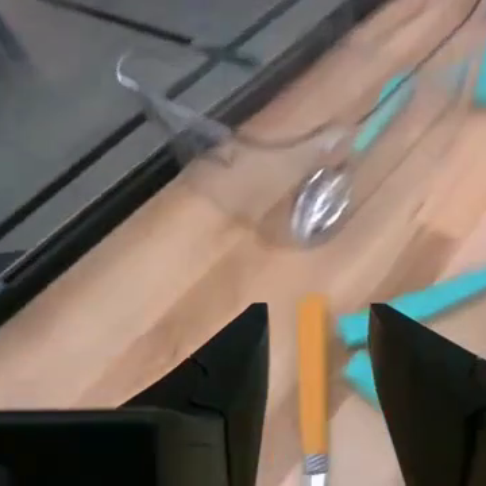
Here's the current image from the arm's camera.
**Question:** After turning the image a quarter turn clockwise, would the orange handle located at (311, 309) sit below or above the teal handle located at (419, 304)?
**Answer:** above

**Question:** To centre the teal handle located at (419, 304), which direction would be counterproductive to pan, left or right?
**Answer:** left

